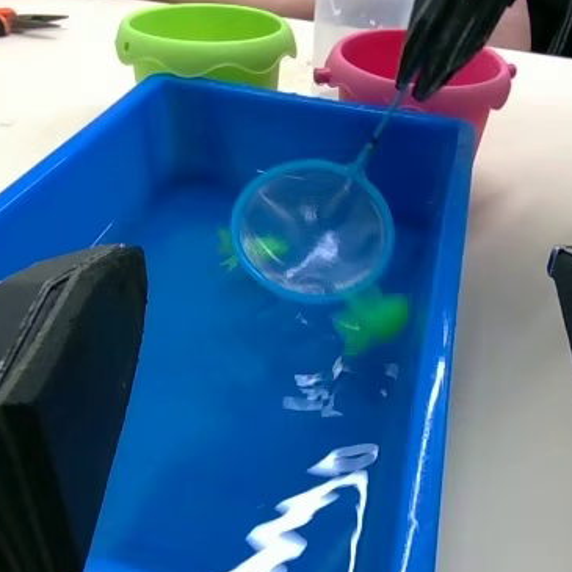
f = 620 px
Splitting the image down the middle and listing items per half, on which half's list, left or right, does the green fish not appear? left
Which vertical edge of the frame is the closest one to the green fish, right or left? right
